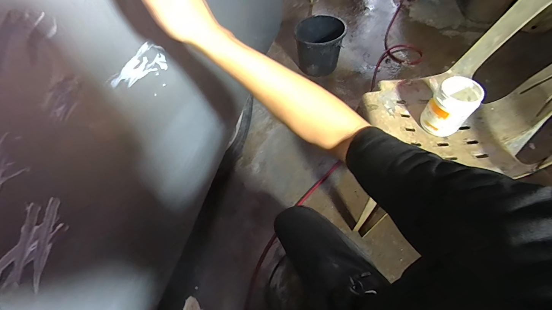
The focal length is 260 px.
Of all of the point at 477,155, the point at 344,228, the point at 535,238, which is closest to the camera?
the point at 535,238

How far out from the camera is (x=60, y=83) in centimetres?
29.4

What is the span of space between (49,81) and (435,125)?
2.586 feet

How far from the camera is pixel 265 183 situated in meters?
1.12

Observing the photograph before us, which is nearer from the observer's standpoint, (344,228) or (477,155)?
(477,155)

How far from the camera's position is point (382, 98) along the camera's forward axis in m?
0.77

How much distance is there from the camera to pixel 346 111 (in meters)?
0.36

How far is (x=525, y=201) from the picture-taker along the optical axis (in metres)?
0.20

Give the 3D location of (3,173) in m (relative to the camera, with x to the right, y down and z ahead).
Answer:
(-0.273, 0.019, 0.257)

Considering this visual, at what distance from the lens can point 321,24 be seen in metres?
1.39

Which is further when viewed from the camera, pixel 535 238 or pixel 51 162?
pixel 51 162

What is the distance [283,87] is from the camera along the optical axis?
34.9 cm

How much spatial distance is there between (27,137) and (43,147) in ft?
0.06

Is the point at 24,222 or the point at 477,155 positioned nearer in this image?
the point at 24,222

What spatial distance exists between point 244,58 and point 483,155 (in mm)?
681

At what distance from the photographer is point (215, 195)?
3.349 feet

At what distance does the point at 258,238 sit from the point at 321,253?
0.44m

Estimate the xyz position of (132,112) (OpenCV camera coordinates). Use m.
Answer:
(-0.223, -0.066, 0.396)

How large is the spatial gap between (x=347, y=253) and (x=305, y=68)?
42.20 inches

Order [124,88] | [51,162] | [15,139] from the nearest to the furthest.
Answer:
1. [15,139]
2. [51,162]
3. [124,88]

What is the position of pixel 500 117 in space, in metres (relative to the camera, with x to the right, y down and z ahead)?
(0.620, -0.102, 0.707)

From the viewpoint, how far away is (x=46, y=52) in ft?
0.91

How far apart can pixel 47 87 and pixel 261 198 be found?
84.8 cm
